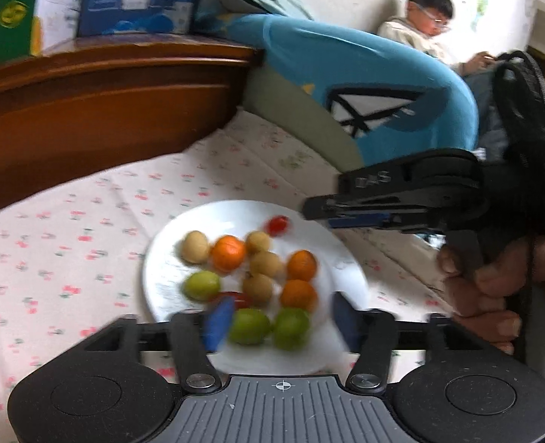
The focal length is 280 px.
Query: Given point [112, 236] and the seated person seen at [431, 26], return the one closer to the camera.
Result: Point [112, 236]
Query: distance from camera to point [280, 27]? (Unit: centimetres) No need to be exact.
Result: 32 centimetres
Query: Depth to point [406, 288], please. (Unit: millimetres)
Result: 271 millimetres
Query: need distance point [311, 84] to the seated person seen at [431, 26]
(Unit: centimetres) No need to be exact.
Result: 88 centimetres
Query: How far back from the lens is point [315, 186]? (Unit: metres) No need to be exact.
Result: 0.32 metres
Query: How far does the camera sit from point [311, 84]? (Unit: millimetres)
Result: 297 millimetres
